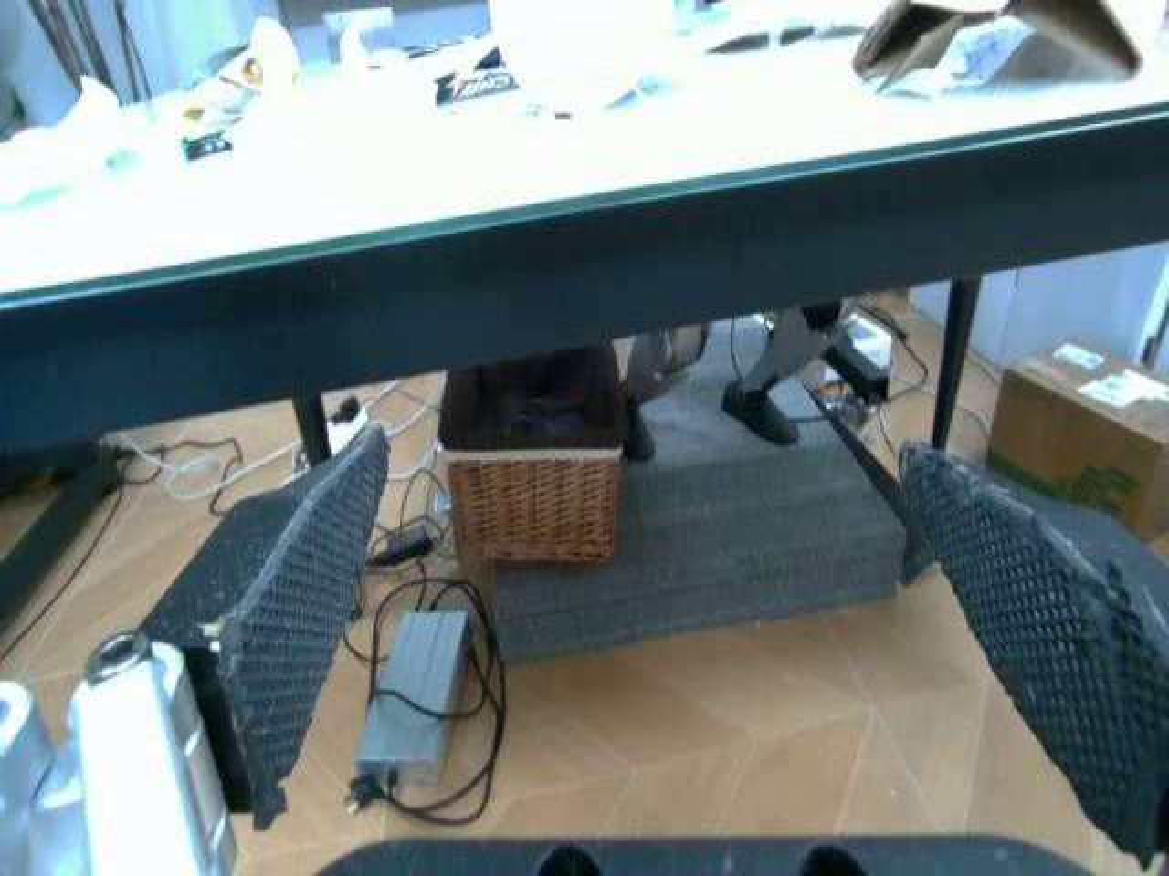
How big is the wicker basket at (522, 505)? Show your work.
True size ≈ 28.6 cm
Endpoints: (453, 505), (616, 505)
Size in pixels = 616 - 453 = 163 px
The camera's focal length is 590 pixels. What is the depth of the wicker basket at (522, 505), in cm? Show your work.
Distance = focal length * true size / size in pixels = 590 * 28.6 / 163 = 103.5 cm
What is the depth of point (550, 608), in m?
1.05
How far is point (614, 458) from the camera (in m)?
1.01
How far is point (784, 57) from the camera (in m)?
0.36
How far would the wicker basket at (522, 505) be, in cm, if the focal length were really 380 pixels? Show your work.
Distance = focal length * true size / size in pixels = 380 * 28.6 / 163 = 66.7 cm
